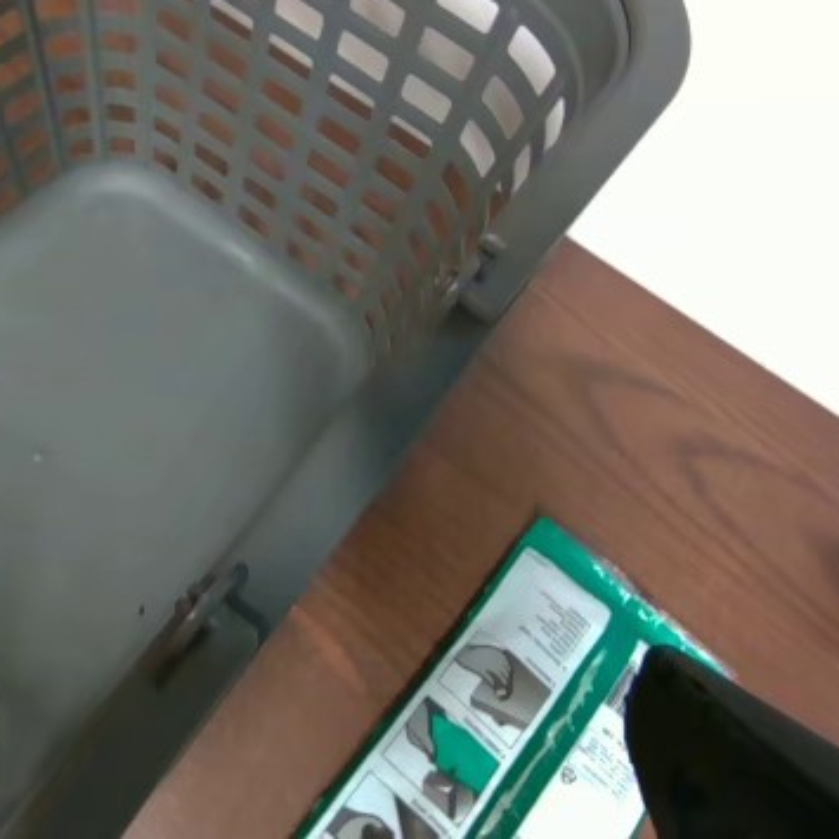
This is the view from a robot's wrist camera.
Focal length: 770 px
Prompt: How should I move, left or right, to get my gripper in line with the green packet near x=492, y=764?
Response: Confirmed: right.

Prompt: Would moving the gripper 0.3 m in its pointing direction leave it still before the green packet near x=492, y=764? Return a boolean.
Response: false

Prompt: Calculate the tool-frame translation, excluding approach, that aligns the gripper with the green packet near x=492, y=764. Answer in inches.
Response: It's 3.6 in right and 10.3 in down.

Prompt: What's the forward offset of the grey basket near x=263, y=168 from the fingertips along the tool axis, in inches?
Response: It's 15.0 in.

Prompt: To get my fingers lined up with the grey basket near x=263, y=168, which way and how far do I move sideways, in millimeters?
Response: 29 mm left, approximately.

